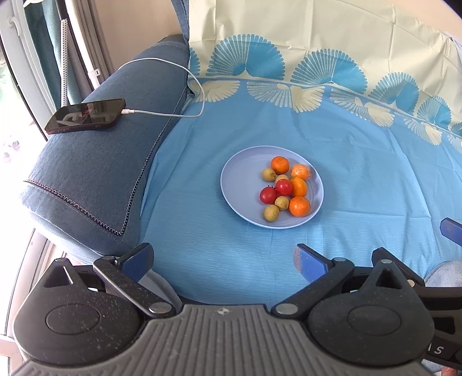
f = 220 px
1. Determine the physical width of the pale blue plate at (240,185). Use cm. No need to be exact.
20 cm
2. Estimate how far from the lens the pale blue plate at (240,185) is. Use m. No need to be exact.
0.41 m
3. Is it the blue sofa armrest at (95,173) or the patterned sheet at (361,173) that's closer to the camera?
the blue sofa armrest
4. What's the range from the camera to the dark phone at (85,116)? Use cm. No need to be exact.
31 cm
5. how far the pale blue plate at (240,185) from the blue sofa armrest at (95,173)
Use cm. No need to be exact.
26 cm
